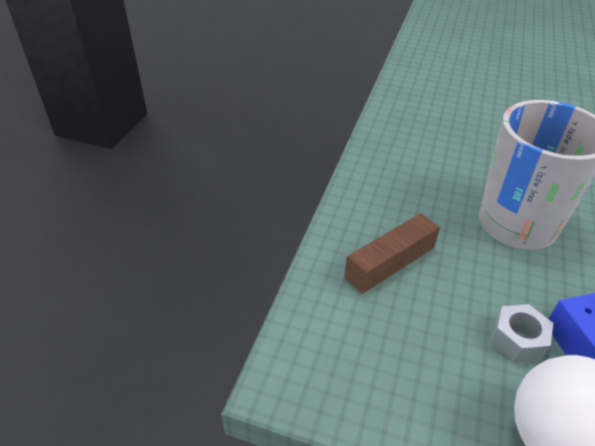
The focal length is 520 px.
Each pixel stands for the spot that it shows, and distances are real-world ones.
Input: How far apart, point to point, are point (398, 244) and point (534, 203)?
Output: 101mm
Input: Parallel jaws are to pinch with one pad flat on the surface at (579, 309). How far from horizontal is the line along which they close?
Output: 89°
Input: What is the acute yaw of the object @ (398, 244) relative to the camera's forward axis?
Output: 52°
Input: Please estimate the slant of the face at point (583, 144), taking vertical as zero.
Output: 3°
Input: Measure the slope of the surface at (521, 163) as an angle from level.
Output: 87°
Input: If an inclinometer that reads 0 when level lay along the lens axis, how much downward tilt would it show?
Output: 44°
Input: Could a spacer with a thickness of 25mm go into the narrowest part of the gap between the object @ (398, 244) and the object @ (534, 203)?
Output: yes
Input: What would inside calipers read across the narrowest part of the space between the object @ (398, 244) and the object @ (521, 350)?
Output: 72mm
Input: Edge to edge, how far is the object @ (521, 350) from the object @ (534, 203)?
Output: 69mm
